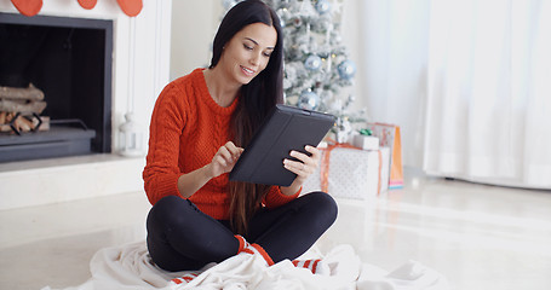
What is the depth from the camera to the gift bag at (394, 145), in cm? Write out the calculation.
Opposite edges: (380, 122), (401, 187)
Real span across the view ≈ 35.9 cm
Span in pixels = √((401 − 380)² + (187 − 122)²) = 68 px
Focal length ≈ 690 px
Distance = focal length × real span / span in pixels = 690 × 35.9 / 68 = 364.3 cm
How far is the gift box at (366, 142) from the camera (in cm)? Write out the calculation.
Opposite edges: (352, 141), (379, 144)
Real span across the view ≈ 13.1 cm
Span in pixels = √((379 − 352)² + (144 − 141)²) = 27 px
Distance = focal length × real span / span in pixels = 690 × 13.1 / 27 = 334.8 cm
